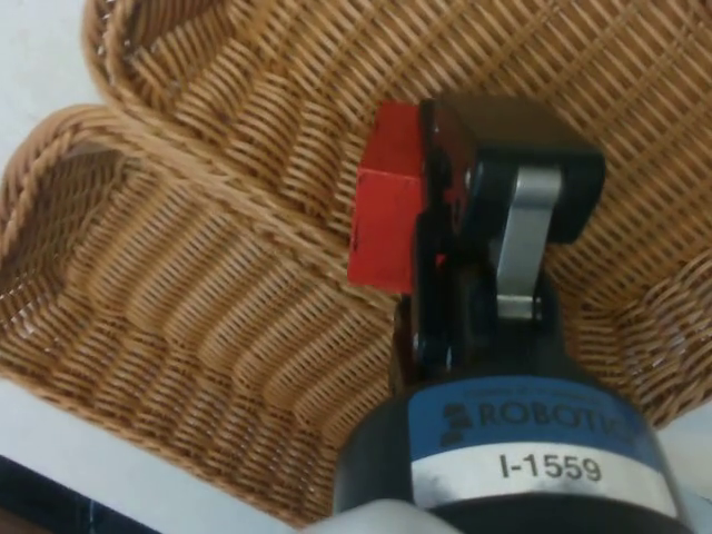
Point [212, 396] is 0.8 inches above the work surface.
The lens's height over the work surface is 11.0 inches.
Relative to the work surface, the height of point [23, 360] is 2.1 inches.
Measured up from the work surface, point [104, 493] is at 0.0 inches.
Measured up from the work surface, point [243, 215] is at 2.3 inches.
